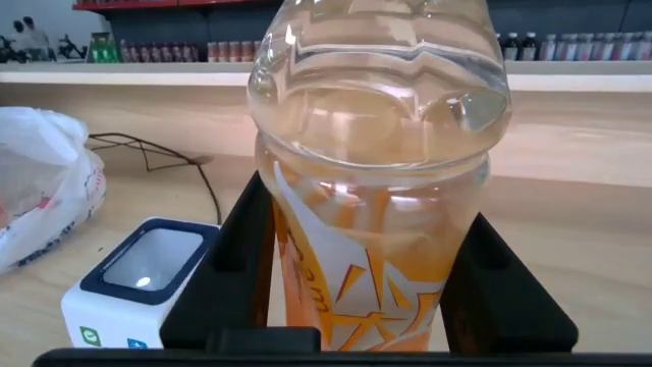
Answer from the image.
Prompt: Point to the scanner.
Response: (138,280)

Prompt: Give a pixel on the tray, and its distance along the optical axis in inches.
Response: I can't find the tray in this picture.

